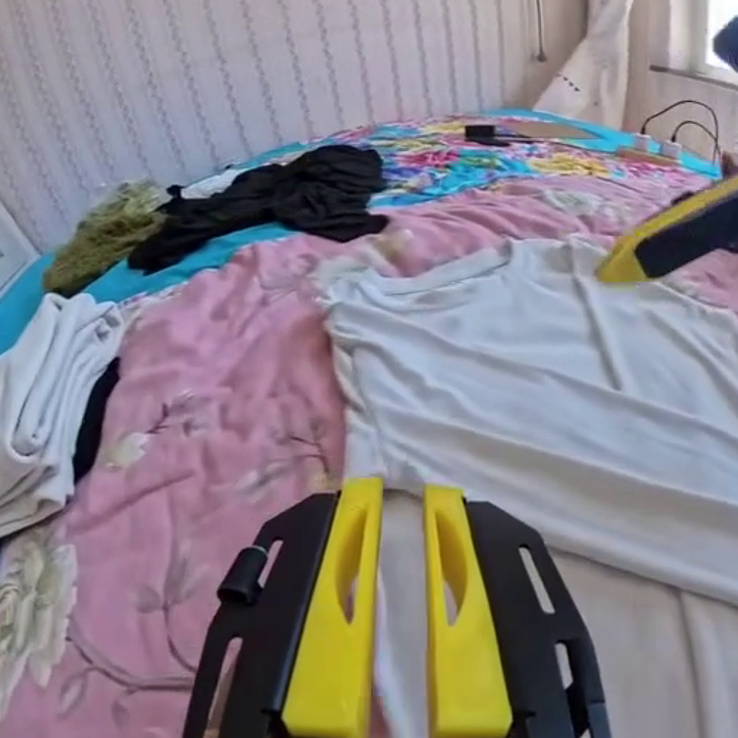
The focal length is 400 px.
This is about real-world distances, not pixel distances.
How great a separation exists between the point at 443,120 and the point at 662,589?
82.51 inches

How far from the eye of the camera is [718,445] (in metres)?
0.264

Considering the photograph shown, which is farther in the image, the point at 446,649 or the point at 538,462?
the point at 538,462

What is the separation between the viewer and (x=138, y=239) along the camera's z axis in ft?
3.579

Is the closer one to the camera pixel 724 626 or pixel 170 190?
pixel 724 626

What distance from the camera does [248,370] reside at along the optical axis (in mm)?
469

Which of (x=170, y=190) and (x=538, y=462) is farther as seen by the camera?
(x=170, y=190)

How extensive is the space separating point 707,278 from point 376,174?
0.822 m

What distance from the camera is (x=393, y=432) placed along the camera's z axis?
1.136 feet

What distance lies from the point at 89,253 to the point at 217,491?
43.17 inches

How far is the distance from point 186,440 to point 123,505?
9.4cm

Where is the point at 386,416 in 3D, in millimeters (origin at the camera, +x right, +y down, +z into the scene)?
(15, 42, 362)

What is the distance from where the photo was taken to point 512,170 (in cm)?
99.0

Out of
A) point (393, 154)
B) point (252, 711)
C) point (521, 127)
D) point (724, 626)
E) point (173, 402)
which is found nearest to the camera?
point (252, 711)

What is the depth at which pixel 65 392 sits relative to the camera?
422 millimetres

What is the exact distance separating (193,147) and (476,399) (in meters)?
1.995

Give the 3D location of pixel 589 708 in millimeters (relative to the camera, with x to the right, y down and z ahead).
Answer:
(38, 56, 46)

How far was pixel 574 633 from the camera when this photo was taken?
60 millimetres

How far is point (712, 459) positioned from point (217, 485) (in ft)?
1.432

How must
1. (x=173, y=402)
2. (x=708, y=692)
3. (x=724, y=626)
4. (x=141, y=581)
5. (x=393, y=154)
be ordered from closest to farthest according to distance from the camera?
(x=708, y=692)
(x=724, y=626)
(x=141, y=581)
(x=173, y=402)
(x=393, y=154)

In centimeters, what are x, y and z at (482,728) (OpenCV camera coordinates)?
(1.7, 5.6, 4.5)

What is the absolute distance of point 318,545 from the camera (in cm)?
8.9

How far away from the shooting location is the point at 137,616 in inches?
10.04
